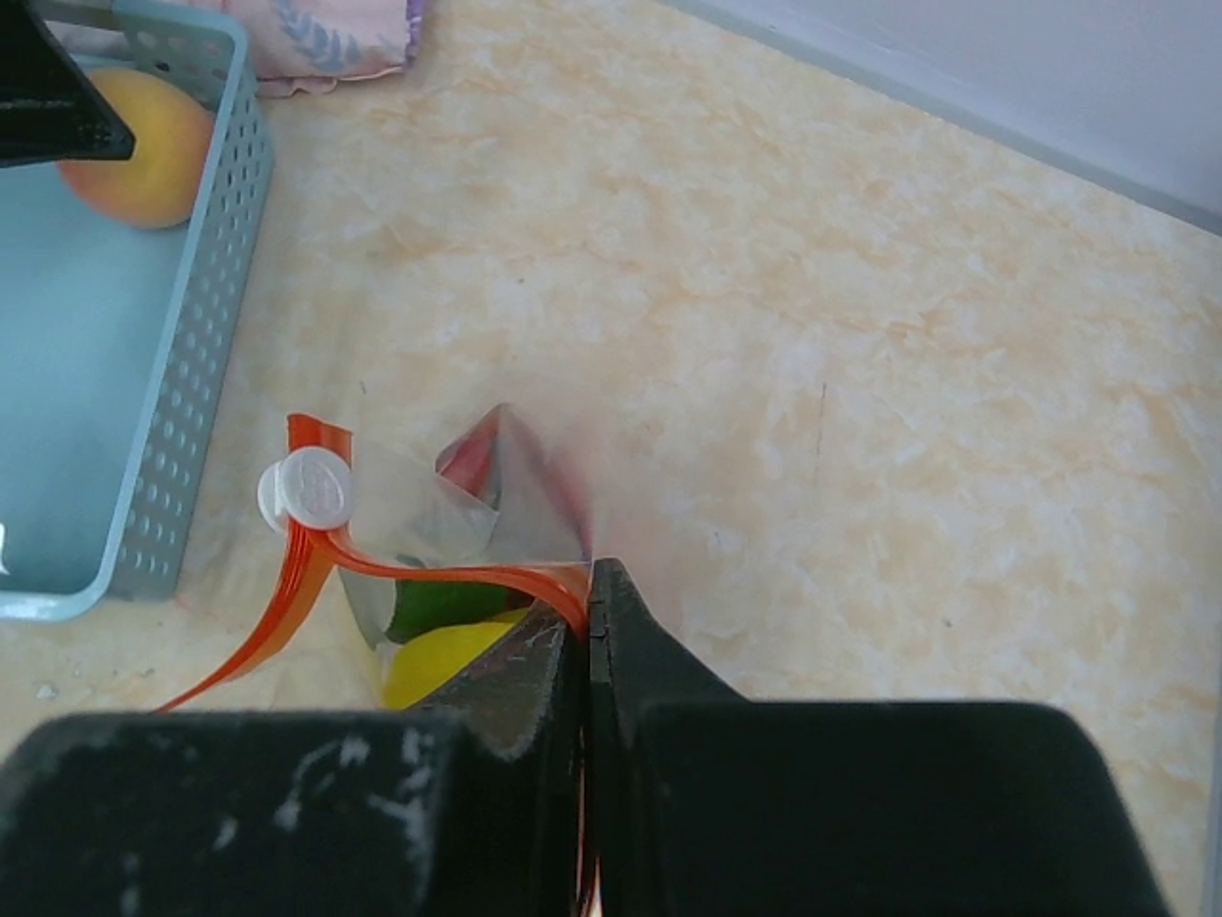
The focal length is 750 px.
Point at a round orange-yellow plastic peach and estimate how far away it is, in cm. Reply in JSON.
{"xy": [149, 190], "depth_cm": 37.1}
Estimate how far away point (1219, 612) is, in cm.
44.8
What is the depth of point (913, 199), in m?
0.501
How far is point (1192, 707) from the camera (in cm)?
42.8
